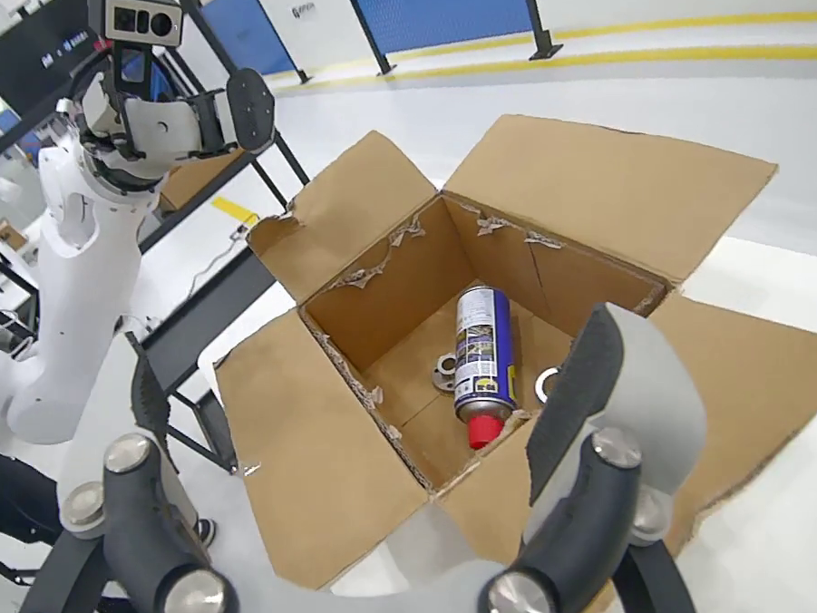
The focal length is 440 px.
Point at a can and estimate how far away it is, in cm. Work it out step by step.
Location: (483, 363)
Edge pixels: (454, 369), (515, 365)
Span in pixels = sqrt((515 - 454)**2 + (369 - 365)**2) = 61 px
Physical span ~ 6.4 cm
Depth = focal length * physical span / span in pixels = 440 * 6.4 / 61 = 46.2 cm
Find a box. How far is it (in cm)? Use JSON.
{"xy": [533, 190], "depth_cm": 45.7}
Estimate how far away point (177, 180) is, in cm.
100.2
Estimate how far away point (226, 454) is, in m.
1.330
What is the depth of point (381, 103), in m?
2.967
